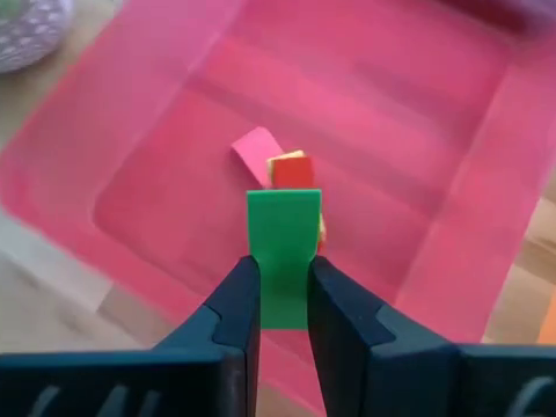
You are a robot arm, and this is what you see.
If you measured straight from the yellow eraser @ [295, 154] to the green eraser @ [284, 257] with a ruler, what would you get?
About 10.0 cm.
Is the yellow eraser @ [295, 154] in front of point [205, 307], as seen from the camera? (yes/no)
No.
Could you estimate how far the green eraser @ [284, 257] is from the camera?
About 10.1 cm.
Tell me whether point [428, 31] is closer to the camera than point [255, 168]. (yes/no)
No.
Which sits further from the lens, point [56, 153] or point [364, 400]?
Point [56, 153].
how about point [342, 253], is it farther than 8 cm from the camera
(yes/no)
Yes.
